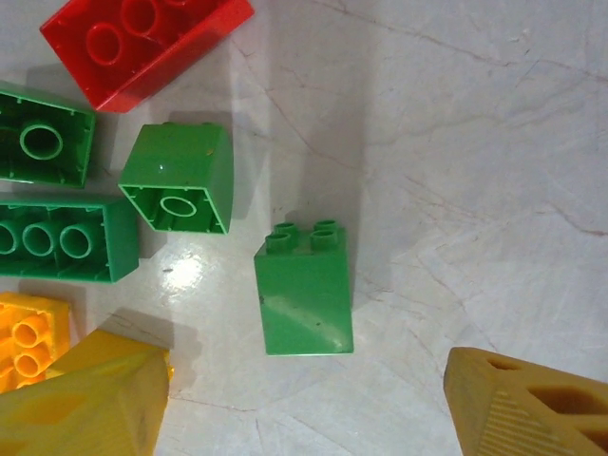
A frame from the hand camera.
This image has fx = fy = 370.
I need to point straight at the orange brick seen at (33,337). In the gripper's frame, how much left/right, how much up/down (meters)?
0.125 meters to the left and 0.048 meters down

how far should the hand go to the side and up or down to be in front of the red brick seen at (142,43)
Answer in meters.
0.054 meters to the left and 0.074 meters up

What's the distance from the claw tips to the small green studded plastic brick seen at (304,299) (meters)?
0.036 meters

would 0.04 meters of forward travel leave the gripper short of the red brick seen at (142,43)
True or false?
true

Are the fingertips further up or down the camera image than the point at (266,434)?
up

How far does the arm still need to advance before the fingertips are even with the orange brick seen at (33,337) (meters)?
0.063 meters

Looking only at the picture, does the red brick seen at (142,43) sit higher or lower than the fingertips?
higher

